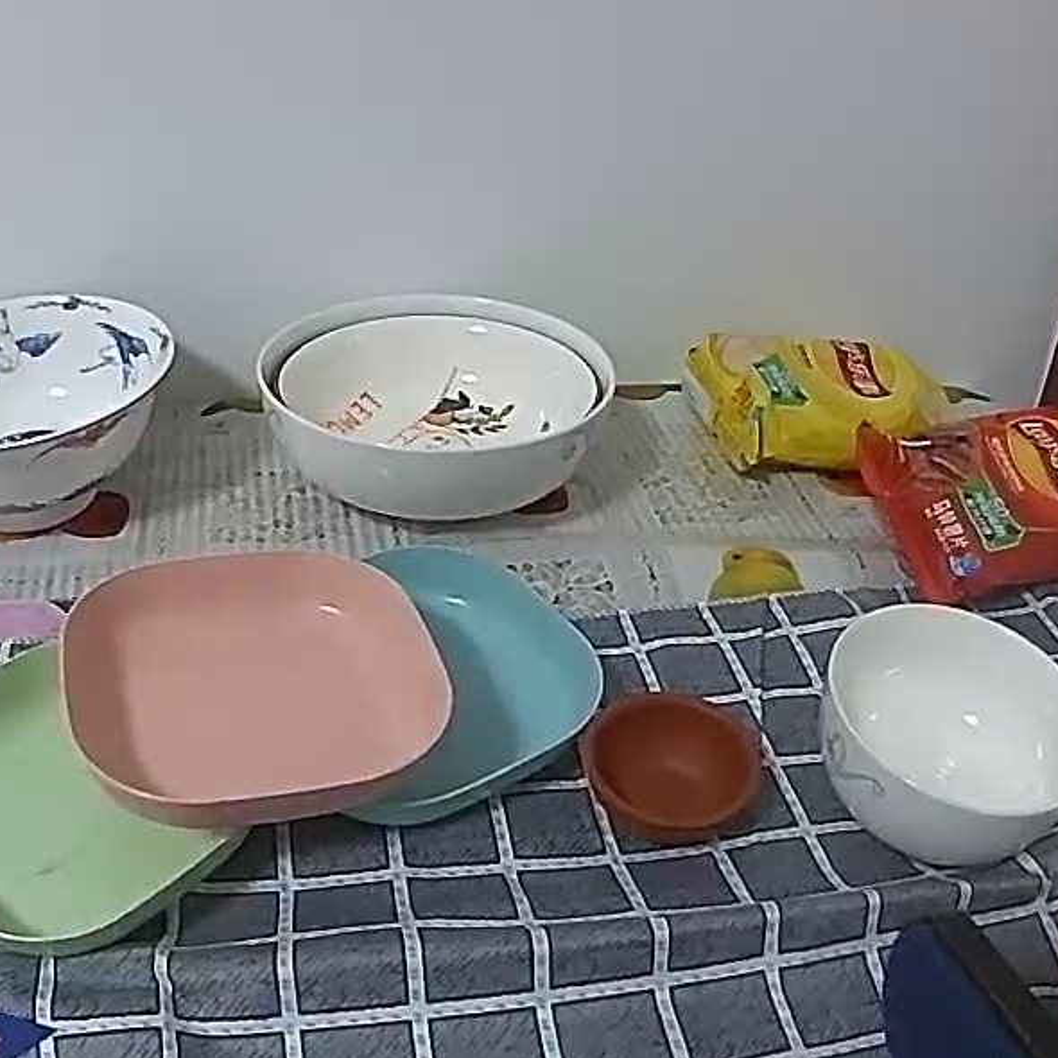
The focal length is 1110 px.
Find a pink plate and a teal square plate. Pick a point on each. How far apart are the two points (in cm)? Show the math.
Pink plate: at (260, 684), depth ≈ 44.4 cm
Teal square plate: at (529, 684), depth ≈ 48.7 cm
Difference across the image ≈ 11.3 cm
Depth difference = 48.7 − 44.4 = 4.3 cm
Straight-line distance = √(difference across the image² + depth difference²) = √(11.3² + 4.3²) = 12.1 cm
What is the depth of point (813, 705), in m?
0.494
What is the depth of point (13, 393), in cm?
63.5
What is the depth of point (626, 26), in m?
0.596
